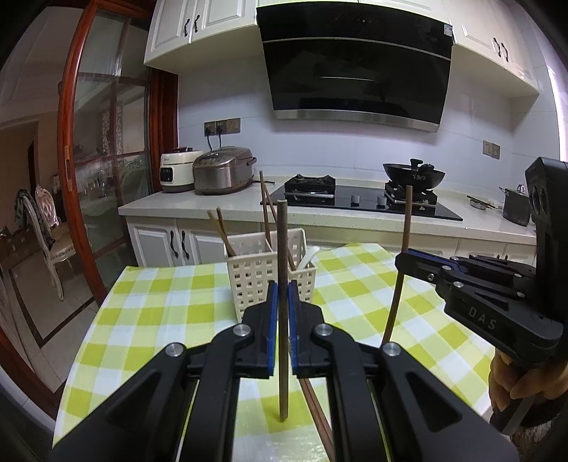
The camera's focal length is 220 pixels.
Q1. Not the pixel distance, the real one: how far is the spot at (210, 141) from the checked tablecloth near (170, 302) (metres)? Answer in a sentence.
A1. The checked tablecloth near (170, 302) lies at a distance from the spot at (210, 141) of about 1.159 m.

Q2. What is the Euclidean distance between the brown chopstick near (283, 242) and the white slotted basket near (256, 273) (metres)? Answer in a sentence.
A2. The distance of the brown chopstick near (283, 242) from the white slotted basket near (256, 273) is about 0.227 m.

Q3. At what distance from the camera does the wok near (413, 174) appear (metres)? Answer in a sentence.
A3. Relative to the camera, the wok near (413, 174) sits at a depth of 0.735 m.

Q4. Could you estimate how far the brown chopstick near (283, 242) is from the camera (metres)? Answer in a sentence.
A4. The brown chopstick near (283, 242) lies at roughly 0.121 m from the camera.

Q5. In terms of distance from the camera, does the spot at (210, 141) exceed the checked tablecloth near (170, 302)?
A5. Yes

